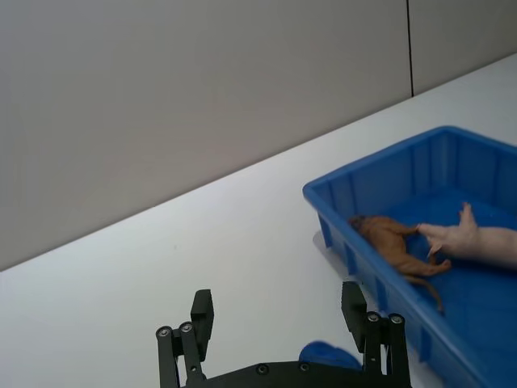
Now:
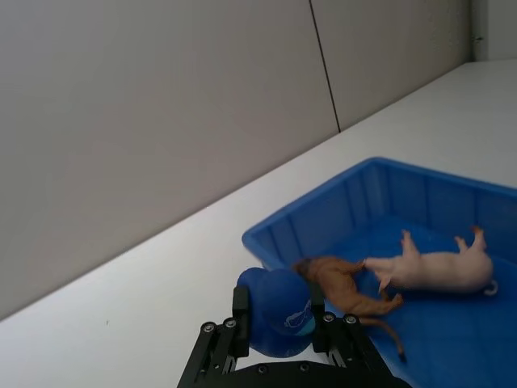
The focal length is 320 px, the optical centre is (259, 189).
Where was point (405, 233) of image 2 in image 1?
[466, 205]
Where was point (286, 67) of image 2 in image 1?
[365, 22]
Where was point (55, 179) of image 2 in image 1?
[139, 118]
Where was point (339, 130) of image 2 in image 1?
[412, 94]
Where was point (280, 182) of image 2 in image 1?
[343, 142]
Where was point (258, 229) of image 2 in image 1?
[319, 183]
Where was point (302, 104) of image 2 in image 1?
[377, 63]
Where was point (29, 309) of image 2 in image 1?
[114, 227]
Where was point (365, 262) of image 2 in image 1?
[419, 227]
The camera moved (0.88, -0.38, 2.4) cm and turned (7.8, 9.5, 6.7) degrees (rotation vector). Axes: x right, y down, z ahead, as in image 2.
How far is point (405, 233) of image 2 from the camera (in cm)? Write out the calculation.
Same point in image 1: (466, 205)
Lens distortion: small
Without the rotation = (466, 205) rotated by (-7.8, -9.5, -6.7) degrees = (402, 226)
Disparity in y = 226 - 233 = -7 px, too small to triangulate
Estimated depth: about 26.6 cm
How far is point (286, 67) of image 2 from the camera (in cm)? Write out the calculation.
Same point in image 1: (365, 22)
Lens distortion: small
Without the rotation = (365, 22) rotated by (-7.8, -9.5, -6.7) degrees = (289, 71)
Disparity in y = 71 - 67 = 4 px, too small to triangulate
Estimated depth: about 55.1 cm
